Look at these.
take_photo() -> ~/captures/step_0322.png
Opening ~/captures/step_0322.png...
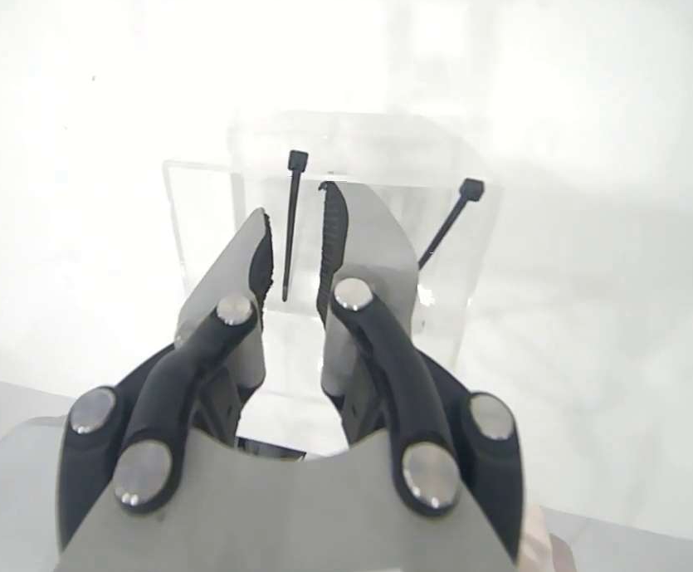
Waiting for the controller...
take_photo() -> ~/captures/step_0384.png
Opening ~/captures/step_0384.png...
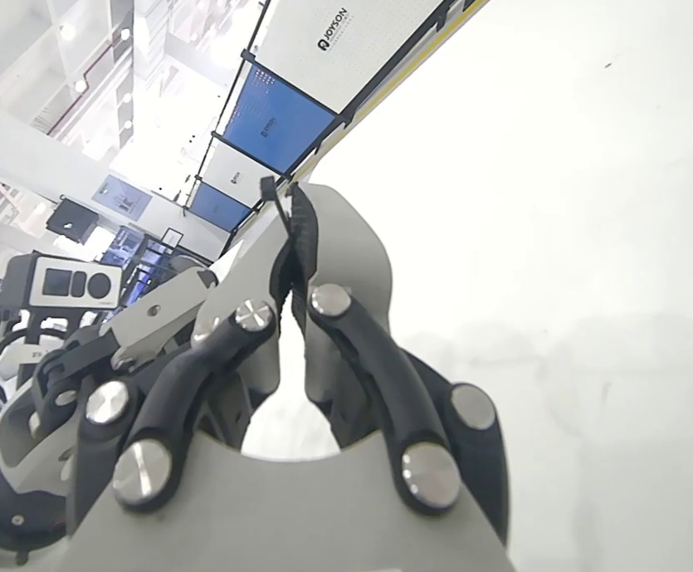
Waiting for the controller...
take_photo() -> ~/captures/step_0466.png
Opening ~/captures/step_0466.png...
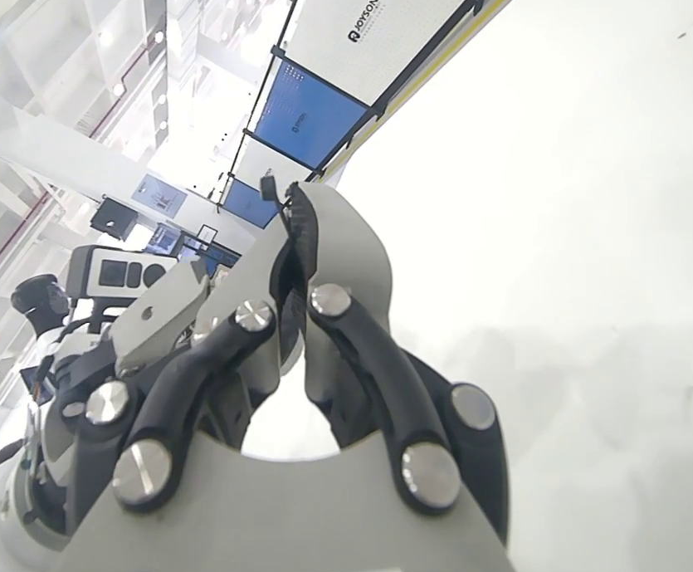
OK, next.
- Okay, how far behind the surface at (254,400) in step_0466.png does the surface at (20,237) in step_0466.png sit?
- It's 4106 millimetres farther away.
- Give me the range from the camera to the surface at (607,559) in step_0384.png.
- 139 millimetres from the camera.
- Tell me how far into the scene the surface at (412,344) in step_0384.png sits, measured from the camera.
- 255 millimetres or so.
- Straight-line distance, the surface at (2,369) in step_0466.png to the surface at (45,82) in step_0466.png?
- Around 3682 millimetres.
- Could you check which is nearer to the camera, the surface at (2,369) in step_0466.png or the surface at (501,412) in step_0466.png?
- The surface at (501,412) in step_0466.png sits closer.
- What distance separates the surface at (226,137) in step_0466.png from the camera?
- Approximately 4850 millimetres.
